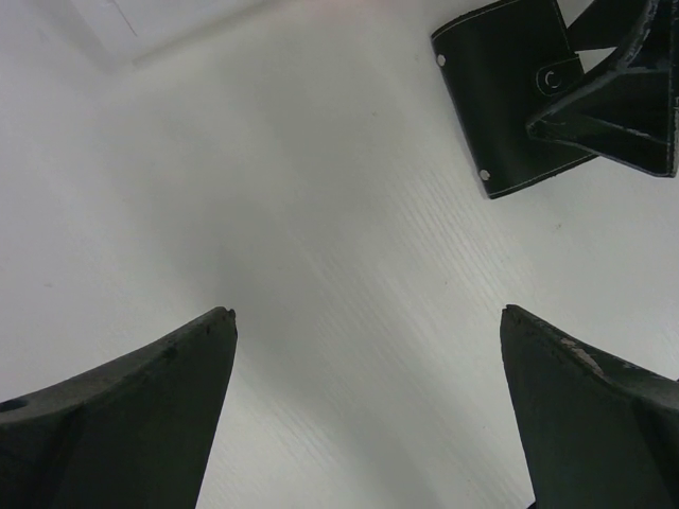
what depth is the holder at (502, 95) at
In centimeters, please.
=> ~25.8 centimeters
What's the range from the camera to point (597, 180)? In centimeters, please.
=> ~28.7 centimeters
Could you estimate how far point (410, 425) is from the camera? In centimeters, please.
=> ~28.4 centimeters
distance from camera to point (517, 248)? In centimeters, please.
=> ~28.4 centimeters
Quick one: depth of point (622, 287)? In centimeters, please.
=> ~29.4 centimeters
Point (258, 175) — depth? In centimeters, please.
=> ~26.5 centimeters
